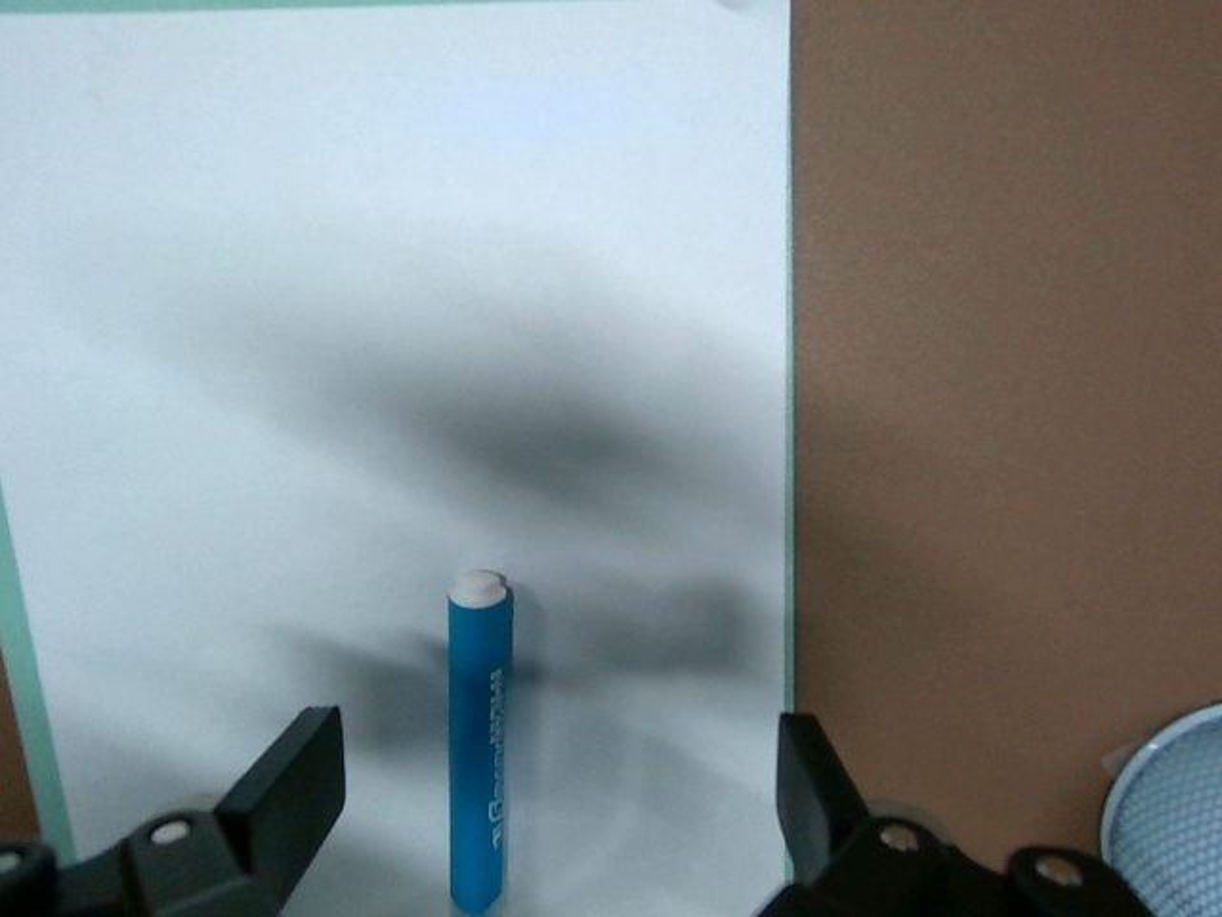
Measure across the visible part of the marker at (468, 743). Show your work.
Real size: about 1.5 cm
Edge pixels: (449, 743), (505, 743)
Size in pixels = 505 - 449 = 56 px
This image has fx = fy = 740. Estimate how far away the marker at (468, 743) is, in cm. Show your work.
Depth = focal length * real size / size in pixels = 740 * 1.5 / 56 = 19.8 cm
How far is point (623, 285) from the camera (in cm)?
19.0
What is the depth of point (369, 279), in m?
0.19
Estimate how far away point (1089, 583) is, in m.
0.21
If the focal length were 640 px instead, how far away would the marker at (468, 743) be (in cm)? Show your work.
Depth = focal length * real size / size in pixels = 640 * 1.5 / 56 = 17.1 cm
